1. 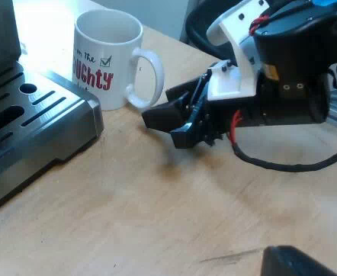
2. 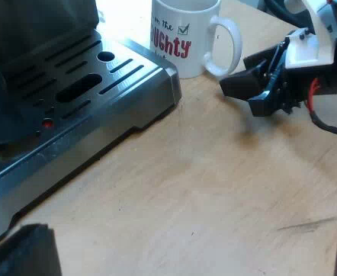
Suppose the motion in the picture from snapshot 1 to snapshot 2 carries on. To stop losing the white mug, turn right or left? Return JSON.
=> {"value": "right"}
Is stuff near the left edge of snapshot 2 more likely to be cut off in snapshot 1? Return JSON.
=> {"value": "yes"}
